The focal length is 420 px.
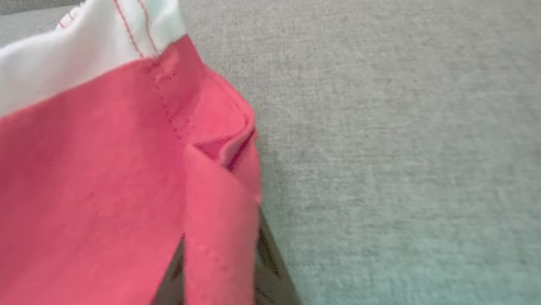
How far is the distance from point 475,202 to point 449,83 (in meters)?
0.043

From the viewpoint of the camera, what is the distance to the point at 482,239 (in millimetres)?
112

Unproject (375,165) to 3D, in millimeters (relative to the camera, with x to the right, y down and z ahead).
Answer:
(30, 4, 125)

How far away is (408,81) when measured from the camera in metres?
0.143

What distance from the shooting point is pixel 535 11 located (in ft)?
0.524

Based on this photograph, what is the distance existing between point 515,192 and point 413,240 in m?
0.032

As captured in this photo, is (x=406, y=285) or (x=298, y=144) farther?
(x=298, y=144)

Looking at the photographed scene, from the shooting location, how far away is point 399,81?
14.3 cm

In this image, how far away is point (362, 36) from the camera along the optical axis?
0.512 feet

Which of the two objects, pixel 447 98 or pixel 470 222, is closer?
pixel 470 222

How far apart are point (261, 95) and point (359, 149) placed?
0.037m

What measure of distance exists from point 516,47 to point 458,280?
86 millimetres

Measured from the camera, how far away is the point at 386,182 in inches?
4.81

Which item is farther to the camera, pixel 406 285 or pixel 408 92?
pixel 408 92

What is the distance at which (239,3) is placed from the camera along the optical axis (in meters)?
0.172

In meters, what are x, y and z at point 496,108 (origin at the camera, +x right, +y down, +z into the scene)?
(0.068, -0.013, 0.135)

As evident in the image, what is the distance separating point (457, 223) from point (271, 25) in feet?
0.312

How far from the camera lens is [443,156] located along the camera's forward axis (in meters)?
0.126

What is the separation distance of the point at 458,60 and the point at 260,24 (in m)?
0.070

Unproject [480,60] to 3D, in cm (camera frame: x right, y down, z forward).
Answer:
(6.8, -3.0, 14.7)

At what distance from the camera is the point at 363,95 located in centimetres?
14.0
